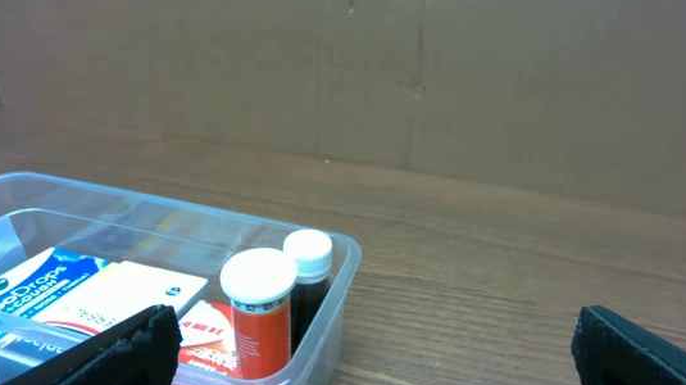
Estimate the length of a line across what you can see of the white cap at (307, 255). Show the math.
True span: about 3.3 cm
Edges: (307, 229), (307, 282)
Apparent span = 282 - 229 = 53 px
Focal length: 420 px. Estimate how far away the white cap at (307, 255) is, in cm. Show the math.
Depth = focal length * true span / apparent span = 420 * 3.3 / 53 = 26.2 cm
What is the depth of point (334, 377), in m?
0.302
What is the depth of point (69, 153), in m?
0.640
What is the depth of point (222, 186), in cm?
56.6
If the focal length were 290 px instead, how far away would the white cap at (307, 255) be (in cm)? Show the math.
Depth = focal length * true span / apparent span = 290 * 3.3 / 53 = 18.1 cm
